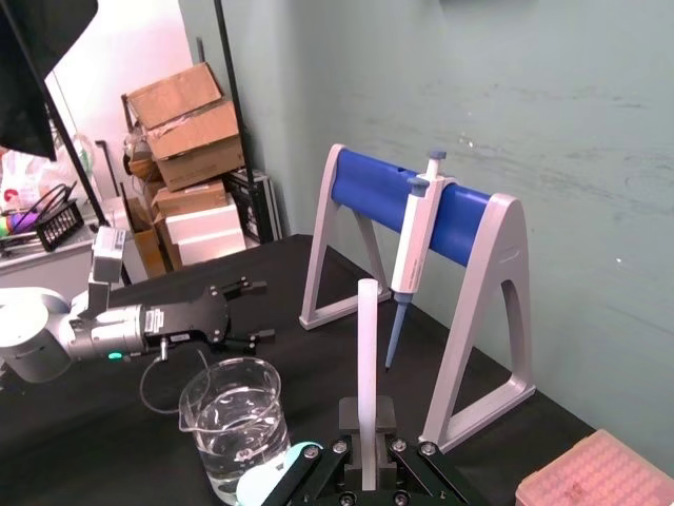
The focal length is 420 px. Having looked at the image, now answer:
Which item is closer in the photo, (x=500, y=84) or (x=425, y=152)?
(x=500, y=84)

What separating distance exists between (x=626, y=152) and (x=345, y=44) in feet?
2.419

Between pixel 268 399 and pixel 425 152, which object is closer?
pixel 268 399

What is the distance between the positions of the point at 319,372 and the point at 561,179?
1.645 feet

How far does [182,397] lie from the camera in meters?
0.383

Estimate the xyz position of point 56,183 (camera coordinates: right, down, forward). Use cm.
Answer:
(-87.3, -23.2, 126.0)

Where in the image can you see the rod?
[368, 349]

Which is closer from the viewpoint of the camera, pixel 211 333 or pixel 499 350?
pixel 211 333

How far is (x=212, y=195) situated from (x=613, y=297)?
152.7cm

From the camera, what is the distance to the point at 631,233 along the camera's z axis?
0.616m

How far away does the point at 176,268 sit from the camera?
6.773ft

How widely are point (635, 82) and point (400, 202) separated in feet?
1.256

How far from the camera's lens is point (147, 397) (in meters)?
0.545

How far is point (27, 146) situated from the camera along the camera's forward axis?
1.097 m

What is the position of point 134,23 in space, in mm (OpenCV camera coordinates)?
(-1068, -1219, 2121)

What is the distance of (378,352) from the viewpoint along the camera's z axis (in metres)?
0.591

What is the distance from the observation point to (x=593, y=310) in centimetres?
70.9

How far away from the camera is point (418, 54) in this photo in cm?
86.4
